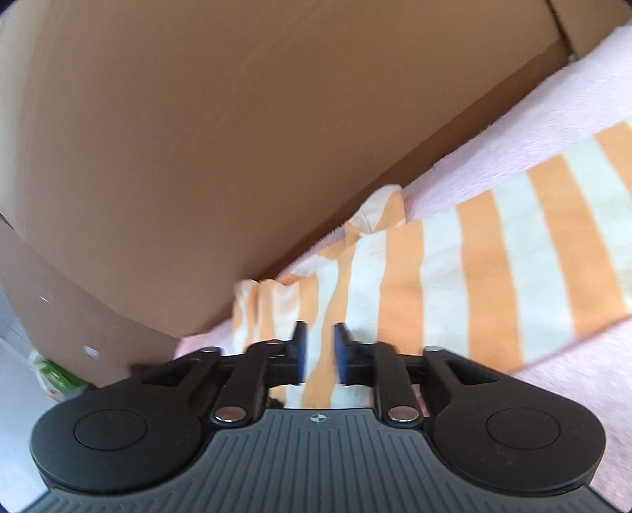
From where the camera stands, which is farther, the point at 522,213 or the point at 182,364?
the point at 522,213

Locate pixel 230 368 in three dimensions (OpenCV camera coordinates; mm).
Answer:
(-28, 34, 81)

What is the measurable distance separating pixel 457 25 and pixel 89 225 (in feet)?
1.36

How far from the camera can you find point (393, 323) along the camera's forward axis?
0.527ft

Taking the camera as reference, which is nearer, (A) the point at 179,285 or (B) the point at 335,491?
(B) the point at 335,491

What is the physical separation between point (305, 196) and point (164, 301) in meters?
0.28

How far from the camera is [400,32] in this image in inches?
5.73

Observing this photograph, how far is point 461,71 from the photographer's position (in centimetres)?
16.2

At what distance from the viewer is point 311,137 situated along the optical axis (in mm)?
211

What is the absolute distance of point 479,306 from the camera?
0.424 feet

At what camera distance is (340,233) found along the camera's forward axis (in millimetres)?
279

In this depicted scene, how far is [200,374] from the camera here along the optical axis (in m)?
0.07

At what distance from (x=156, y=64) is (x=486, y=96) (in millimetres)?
250

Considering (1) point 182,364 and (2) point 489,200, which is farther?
(2) point 489,200

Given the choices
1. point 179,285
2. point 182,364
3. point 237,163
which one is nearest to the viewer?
point 182,364

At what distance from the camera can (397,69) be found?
0.547ft

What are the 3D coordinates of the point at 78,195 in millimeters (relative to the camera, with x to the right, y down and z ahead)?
(-274, -69, 240)

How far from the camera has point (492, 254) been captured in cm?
13.9

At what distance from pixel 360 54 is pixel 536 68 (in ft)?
0.47

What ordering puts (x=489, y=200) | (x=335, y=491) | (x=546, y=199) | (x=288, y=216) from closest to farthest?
(x=335, y=491)
(x=546, y=199)
(x=489, y=200)
(x=288, y=216)

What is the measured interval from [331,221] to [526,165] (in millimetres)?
180

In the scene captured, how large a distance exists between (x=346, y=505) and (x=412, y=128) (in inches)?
8.97

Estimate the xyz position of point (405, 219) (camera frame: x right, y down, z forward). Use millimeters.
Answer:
(65, -29, 221)
